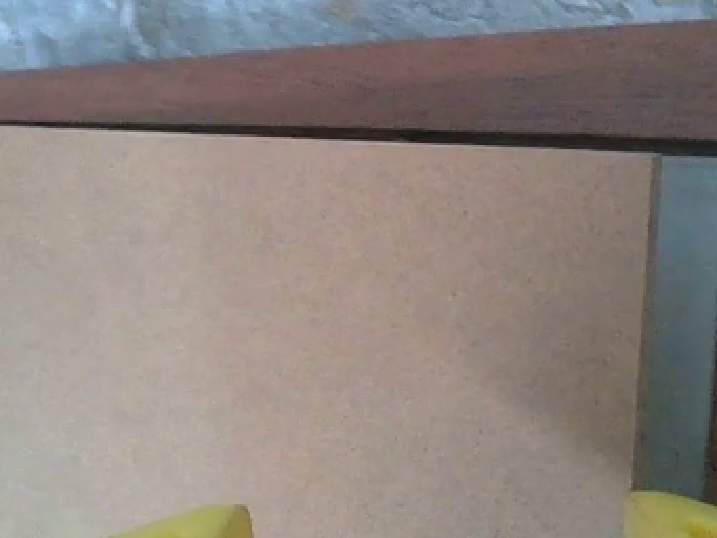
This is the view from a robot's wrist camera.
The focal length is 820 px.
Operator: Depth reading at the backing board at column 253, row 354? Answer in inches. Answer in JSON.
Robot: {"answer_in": 6.9}
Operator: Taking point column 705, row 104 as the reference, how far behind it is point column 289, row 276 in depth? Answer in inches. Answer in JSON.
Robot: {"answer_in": 2.5}
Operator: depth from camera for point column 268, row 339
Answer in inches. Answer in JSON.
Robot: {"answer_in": 6.8}
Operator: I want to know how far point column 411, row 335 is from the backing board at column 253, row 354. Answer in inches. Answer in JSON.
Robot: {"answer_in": 1.8}
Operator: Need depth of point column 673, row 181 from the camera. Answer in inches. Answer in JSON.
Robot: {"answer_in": 4.3}
